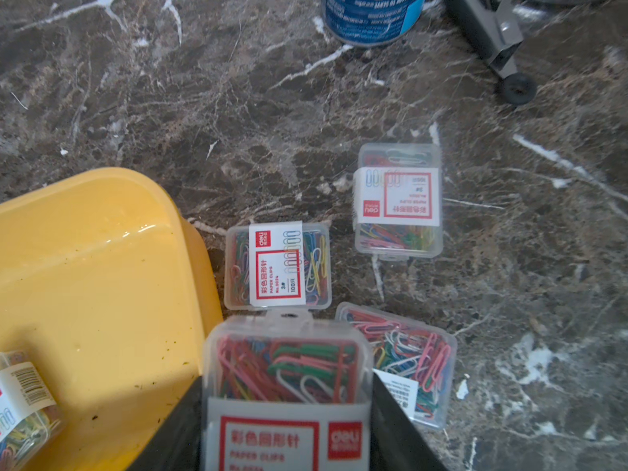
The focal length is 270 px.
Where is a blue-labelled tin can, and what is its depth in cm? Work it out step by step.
Location: (365, 22)
Opposite edges: (326, 23), (414, 23)
Span in pixels = 414 - 326 = 88 px
True span ≈ 6.8 cm
Depth = focal length · true span / span in pixels = 270 · 6.8 / 88 = 20.9 cm
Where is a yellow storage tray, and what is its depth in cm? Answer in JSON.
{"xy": [73, 276], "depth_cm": 20.8}
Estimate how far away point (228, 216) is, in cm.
20.7
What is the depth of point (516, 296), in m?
0.173
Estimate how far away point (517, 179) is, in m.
0.186
